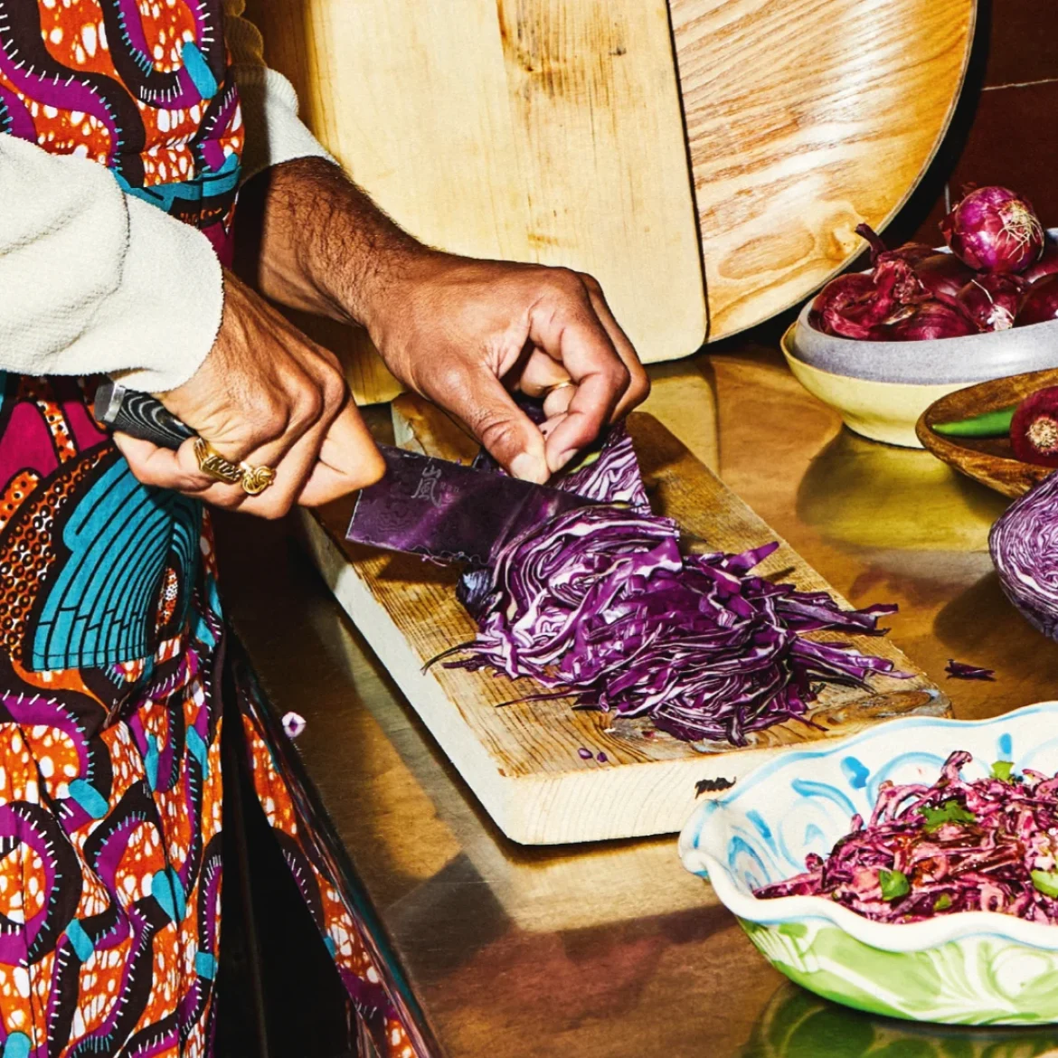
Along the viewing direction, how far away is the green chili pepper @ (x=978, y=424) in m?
1.196 metres
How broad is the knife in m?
0.047 metres
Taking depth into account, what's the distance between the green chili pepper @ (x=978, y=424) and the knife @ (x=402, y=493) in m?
0.322 metres
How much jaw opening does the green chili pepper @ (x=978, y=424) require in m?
0.011 metres
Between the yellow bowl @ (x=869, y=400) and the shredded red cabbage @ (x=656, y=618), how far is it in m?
0.318 metres
